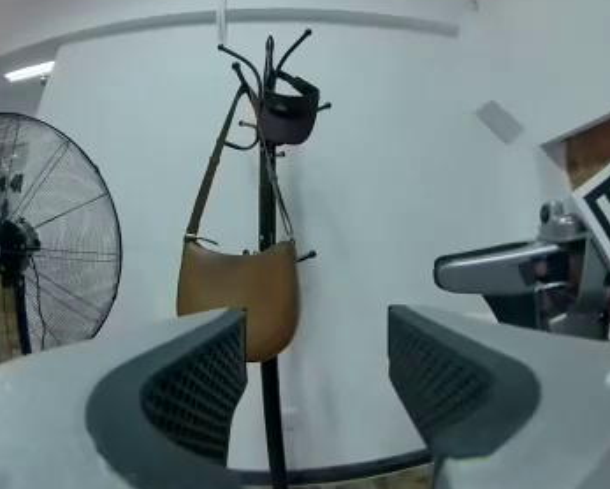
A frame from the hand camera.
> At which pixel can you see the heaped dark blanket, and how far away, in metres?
I can't answer that: there isn't a heaped dark blanket in the photo.
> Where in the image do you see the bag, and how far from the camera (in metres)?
x=238, y=285, 0.56 m
